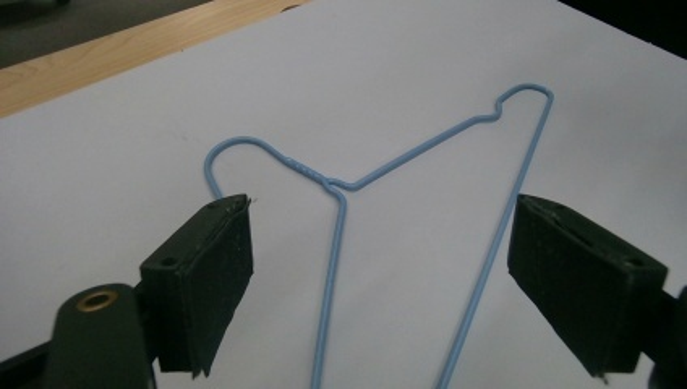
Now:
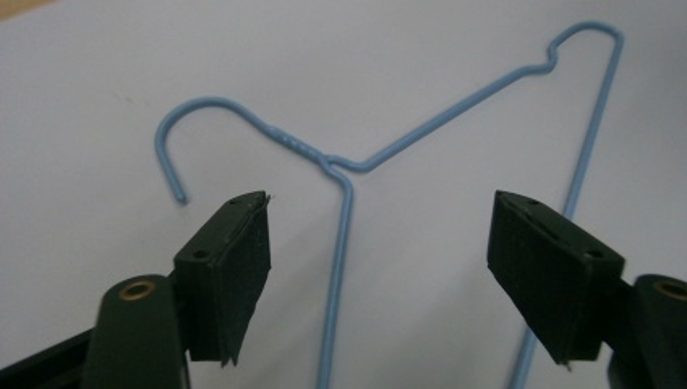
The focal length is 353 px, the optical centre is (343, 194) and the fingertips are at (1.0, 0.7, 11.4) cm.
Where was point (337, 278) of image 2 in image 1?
[331, 279]
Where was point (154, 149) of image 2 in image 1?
[203, 175]
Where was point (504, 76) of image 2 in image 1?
[462, 123]
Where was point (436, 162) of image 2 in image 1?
[410, 185]
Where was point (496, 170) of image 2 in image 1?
[456, 193]
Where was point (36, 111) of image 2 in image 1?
[117, 146]
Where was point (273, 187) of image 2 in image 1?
[286, 202]
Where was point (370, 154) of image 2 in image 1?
[360, 177]
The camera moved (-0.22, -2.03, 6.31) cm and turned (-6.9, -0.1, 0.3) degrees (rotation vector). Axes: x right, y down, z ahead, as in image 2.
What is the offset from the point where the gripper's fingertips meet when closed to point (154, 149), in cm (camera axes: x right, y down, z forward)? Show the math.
Same point in image 1: (203, 175)
Lens distortion: small
Corrected for the turn = (203, 175) rotated by (6.9, 0.1, -0.3) degrees = (202, 133)
Parallax in x = 202 - 154 = 48 px
Pixels from centre = 202 - 343 = -141 px
Depth = (focal length * move right - pixels from centre * move ahead) / parallax = (353 * (-0.22) - (-141) * 6.31) / 48 = (-77.66 - (-889.71)) / 48 = 812.05 / 48 = 16.9 cm
Right of the camera = (x - centre x) * depth / focal length = (154 - 343) * 16.9 / 353 = -9.0 cm
Down from the camera = (y - centre y) * depth / focal length = (149 - 194) * 16.9 / 353 = -2.2 cm
Offset = (right, down, depth) - fingertips = (-9.0, -2.2, 16.9) - (1.0, 0.7, 11.4) = (-10.0, -2.9, 5.5) cm
Is that point where the fingertips would close? no
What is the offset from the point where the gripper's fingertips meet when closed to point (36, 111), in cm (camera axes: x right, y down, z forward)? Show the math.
Same point in image 1: (117, 146)
Lens distortion: small
Corrected for the turn = (117, 146) rotated by (6.9, 0.1, -0.3) degrees = (112, 103)
Parallax in x = 112 - 36 = 76 px
Pixels from centre = 112 - 343 = -231 px
Depth = (focal length * move right - pixels from centre * move ahead) / parallax = (353 * (-0.22) - (-231) * 6.31) / 76 = (-77.66 - (-1457.61)) / 76 = 1379.95 / 76 = 18.2 cm
Right of the camera ~ -16.0 cm
Down from the camera ~ -4.4 cm
Offset = (right, down, depth) - fingertips = (-16.0, -4.4, 18.2) - (1.0, 0.7, 11.4) = (-17.0, -5.1, 6.8) cm
Is that point where the fingertips would close? no
